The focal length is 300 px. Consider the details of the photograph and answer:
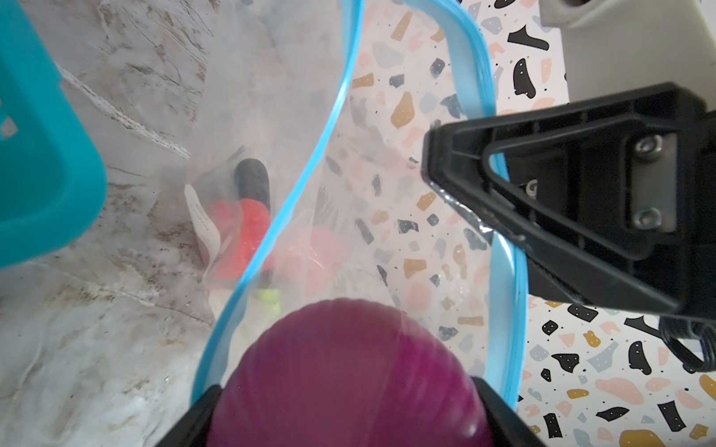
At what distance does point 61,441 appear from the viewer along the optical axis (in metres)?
0.15

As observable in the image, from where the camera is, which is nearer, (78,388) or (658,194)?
(658,194)

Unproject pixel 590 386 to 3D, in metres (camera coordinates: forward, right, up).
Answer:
(0.590, 0.442, -0.292)

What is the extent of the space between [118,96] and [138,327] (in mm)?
188

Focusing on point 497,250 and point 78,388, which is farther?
point 78,388

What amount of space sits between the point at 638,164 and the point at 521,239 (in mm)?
48

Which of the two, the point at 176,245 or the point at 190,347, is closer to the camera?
the point at 190,347

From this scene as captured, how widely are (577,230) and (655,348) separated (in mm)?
679

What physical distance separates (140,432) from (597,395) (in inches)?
29.31

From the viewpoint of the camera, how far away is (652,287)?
0.09 m

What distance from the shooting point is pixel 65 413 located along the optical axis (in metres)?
0.15

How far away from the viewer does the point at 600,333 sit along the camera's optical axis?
56.7 cm

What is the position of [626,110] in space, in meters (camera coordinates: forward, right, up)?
(0.099, 0.083, 0.033)

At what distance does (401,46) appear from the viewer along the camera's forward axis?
554 millimetres

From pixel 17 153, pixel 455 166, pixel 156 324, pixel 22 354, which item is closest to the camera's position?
pixel 455 166

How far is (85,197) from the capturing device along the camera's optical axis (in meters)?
0.11

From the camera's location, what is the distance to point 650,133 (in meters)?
0.10

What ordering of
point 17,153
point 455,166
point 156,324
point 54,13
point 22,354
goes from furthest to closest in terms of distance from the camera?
point 54,13 > point 156,324 > point 22,354 > point 17,153 > point 455,166

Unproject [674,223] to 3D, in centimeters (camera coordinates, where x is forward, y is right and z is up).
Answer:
(9.2, 9.1, 0.0)

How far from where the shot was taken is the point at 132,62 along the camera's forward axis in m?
0.28

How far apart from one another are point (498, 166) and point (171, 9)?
0.43 meters

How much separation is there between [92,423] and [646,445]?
33.88 inches

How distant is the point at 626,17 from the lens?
0.12 metres
